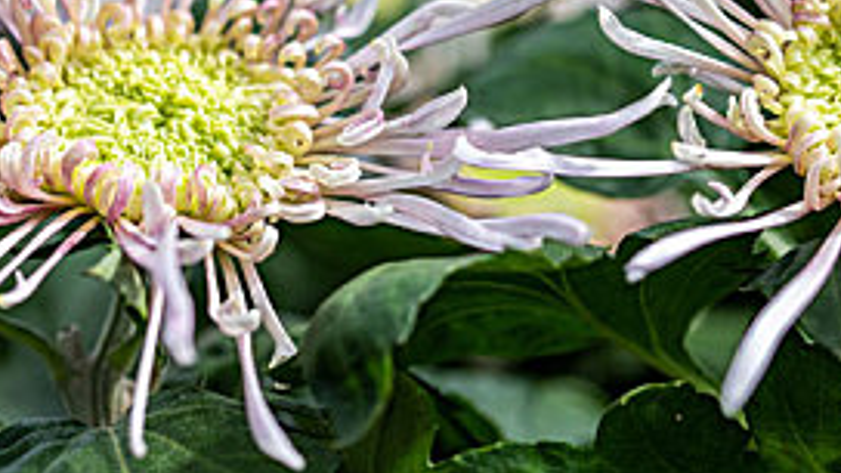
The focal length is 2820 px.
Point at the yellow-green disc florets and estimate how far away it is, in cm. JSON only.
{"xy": [165, 112], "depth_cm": 28.9}
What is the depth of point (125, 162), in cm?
28.1
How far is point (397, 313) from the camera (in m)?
0.248
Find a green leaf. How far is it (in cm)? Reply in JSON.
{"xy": [505, 316], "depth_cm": 29.0}
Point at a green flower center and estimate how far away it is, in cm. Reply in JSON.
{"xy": [156, 106], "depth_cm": 28.9}
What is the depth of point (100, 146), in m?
0.283
